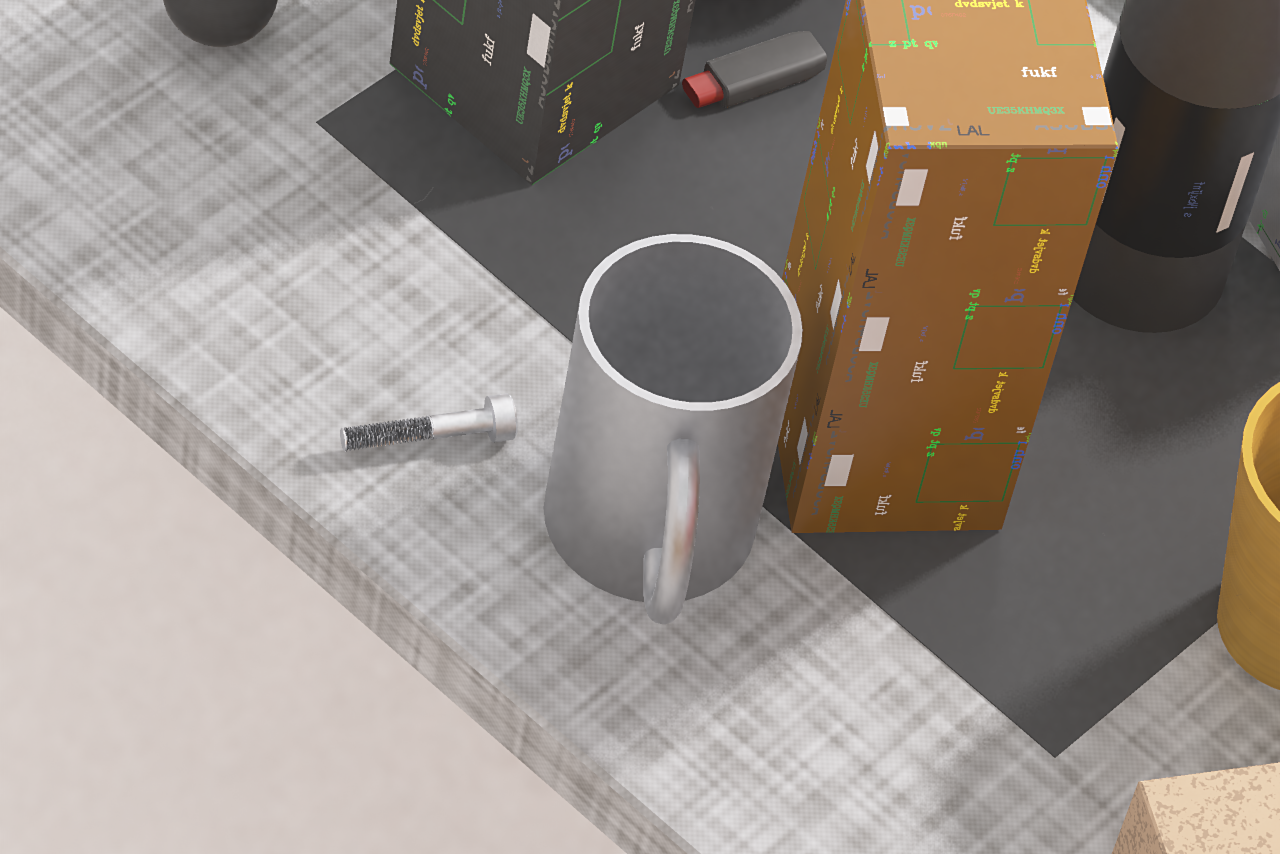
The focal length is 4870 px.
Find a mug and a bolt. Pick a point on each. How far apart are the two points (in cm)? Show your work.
Mug: pixel (655, 459), depth ≈ 148.6 cm
Bolt: pixel (439, 426), depth ≈ 156.4 cm
Offset in the image plane ≈ 7.0 cm
Depth offset = 156.4 - 148.6 = 7.8 cm
Total distance = √(offset in the image plane² + depth offset²) = √(7.0² + 7.8²) = 10.5 cm
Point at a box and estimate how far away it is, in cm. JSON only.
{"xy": [938, 257], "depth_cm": 146.1}
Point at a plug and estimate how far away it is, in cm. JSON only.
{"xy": [757, 70], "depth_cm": 167.4}
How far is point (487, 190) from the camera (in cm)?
164.0
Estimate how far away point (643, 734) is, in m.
1.515
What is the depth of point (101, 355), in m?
1.588
